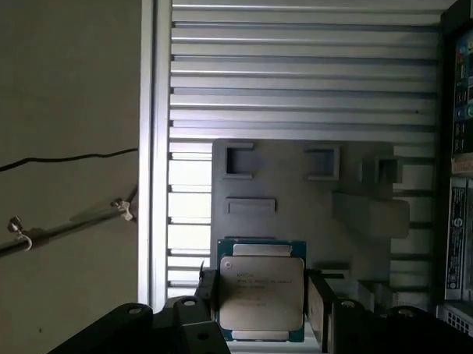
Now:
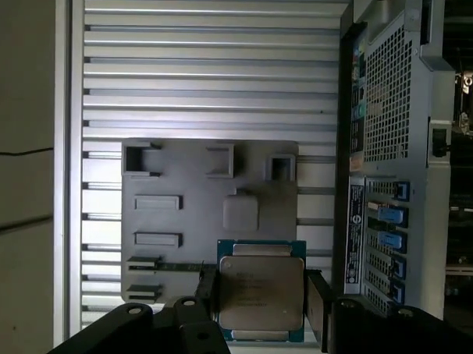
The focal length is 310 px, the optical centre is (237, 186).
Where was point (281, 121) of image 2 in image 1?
[376, 121]
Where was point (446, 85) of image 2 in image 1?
out of view
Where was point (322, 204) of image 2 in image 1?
[420, 207]
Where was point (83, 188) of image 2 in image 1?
[168, 191]
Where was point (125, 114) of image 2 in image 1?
[214, 114]
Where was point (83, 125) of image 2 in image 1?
[169, 125]
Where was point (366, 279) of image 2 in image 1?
[472, 285]
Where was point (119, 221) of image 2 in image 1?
[209, 225]
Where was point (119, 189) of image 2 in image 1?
[209, 192]
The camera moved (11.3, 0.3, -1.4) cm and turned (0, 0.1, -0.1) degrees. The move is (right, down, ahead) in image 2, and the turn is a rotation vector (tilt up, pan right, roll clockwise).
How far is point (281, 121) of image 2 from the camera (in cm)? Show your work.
Same point in image 1: (376, 121)
Lens distortion: small
Without the rotation = (376, 121) rotated by (0, -0.1, 0.1) degrees = (375, 121)
Shift in x = 375 - 281 = 94 px
Pixels from centre = 375 - 237 = 138 px
Depth = (focal length * move right - pixels from centre * move ahead) / shift = (310 * 11.3 - 138 * (-1.4)) / 94 = (3503 - (-193.2)) / 94 = 3696.2 / 94 = 39.3 cm
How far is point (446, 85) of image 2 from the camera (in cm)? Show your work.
Same point in image 1: out of view, so can't triangulate
Estimated depth: about 21.1 cm
